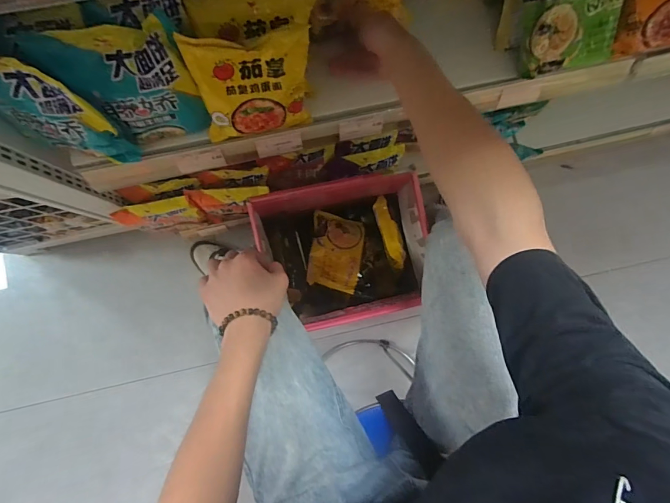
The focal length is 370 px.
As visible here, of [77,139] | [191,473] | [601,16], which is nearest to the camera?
[191,473]

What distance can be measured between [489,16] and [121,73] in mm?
553

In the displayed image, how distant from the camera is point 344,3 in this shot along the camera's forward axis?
0.519 meters

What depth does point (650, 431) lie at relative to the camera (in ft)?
0.667

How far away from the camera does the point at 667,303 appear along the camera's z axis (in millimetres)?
1220

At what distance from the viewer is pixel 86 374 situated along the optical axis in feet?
3.293

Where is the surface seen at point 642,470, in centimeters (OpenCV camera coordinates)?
(15.9, 11.3, 19.4)

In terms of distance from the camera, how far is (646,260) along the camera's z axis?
120.0 centimetres

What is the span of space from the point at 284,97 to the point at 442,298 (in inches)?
13.56

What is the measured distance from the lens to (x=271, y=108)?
48.7 cm

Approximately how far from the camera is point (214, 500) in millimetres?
320

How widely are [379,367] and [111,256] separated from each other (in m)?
0.753

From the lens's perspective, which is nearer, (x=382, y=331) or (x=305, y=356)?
(x=305, y=356)

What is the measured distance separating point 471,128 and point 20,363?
1.192 m

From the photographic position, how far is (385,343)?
3.469 feet

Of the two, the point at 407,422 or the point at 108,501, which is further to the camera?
the point at 108,501

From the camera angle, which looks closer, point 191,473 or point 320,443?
point 191,473

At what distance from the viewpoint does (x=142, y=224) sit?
79.1cm

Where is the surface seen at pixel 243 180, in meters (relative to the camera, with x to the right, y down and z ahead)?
(-0.192, -0.149, 0.784)

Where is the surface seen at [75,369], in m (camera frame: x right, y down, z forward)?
(-0.697, 0.317, 1.001)

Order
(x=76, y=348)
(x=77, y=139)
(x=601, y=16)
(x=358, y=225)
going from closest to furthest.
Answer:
(x=77, y=139) → (x=601, y=16) → (x=358, y=225) → (x=76, y=348)

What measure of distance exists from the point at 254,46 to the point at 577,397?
1.469 ft

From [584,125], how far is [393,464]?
58.85 inches
